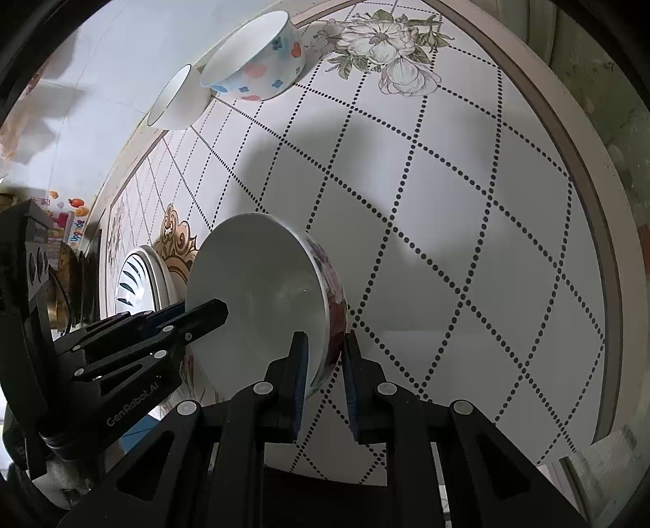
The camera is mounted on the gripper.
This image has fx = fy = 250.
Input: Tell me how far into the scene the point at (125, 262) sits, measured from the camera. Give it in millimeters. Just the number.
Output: 264
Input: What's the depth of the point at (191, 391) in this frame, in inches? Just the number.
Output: 9.6
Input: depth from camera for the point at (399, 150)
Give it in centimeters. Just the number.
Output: 14.9
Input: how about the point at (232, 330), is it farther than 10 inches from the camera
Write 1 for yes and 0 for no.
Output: 0
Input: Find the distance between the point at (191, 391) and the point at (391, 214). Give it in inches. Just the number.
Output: 11.0
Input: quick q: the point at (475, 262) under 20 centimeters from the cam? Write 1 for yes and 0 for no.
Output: 1
